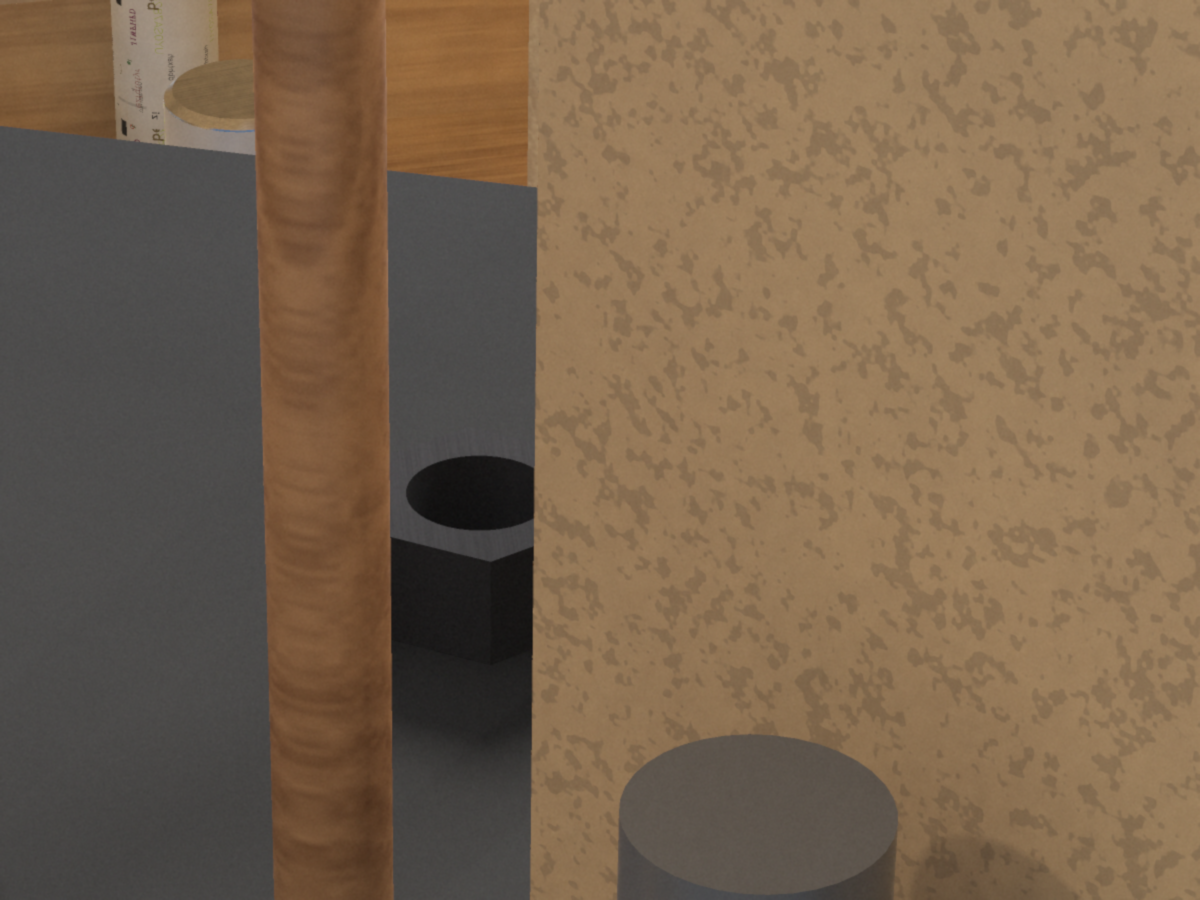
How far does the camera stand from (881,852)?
0.47 metres

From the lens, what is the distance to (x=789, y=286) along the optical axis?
49.7 cm

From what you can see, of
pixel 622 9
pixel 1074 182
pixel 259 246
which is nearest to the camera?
pixel 1074 182

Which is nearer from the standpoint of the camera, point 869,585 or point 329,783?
point 869,585

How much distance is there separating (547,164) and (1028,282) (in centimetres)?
6.7

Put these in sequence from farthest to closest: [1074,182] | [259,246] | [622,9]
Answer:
[259,246] → [622,9] → [1074,182]

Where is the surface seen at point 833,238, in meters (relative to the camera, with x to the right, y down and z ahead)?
(0.026, -0.024, 0.490)

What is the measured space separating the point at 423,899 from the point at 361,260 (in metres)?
0.12

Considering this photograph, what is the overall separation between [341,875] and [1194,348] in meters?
0.23

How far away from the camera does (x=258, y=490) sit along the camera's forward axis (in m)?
0.78

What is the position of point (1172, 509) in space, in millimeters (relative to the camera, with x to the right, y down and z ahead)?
(62, 6, 474)

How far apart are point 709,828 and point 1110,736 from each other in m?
0.05

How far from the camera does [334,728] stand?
2.104 ft

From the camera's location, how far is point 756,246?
498mm

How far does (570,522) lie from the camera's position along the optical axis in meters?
0.54

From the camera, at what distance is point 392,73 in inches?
90.85

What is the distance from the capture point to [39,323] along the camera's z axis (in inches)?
32.71

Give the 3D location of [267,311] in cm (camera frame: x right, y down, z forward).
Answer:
(-4.6, -1.9, 61.1)

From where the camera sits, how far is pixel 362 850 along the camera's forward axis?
25.75 inches

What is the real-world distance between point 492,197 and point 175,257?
0.220ft

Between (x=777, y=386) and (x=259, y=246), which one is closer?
(x=777, y=386)
